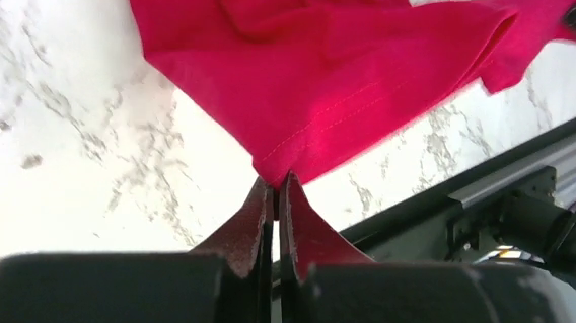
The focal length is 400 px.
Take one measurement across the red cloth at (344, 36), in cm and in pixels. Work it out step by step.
Actual size: about 25.3 cm
Edge pixels: (141, 36), (574, 36)
Apparent size = 574 - 141 = 433 px
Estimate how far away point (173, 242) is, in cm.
28.6
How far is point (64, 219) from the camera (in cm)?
24.7
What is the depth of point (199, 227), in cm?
29.3
